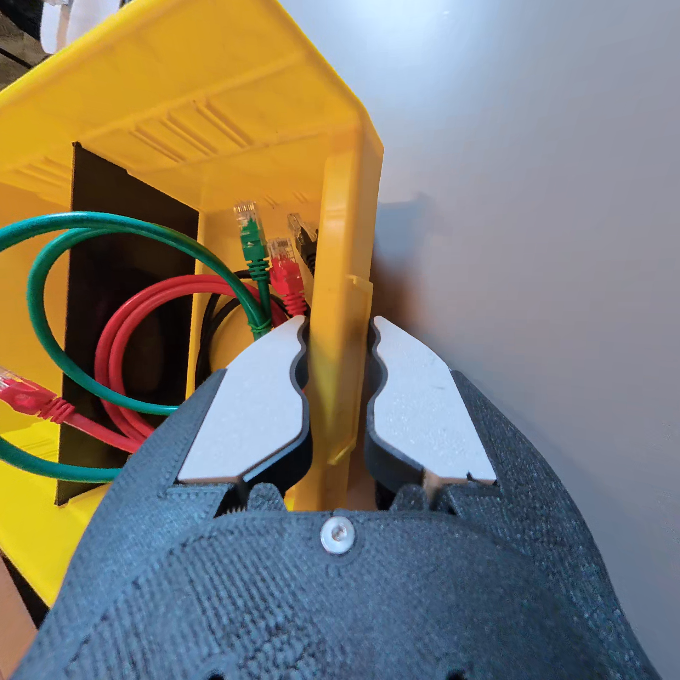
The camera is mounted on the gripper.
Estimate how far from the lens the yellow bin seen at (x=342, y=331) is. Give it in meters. 0.114 m
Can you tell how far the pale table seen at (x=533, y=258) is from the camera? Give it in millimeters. 127 mm
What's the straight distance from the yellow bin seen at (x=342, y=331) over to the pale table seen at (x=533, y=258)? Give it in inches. 3.6 in
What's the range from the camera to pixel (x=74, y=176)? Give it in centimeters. 14.6 cm
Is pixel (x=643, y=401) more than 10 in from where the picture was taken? No
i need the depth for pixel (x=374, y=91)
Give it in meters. 0.158 m
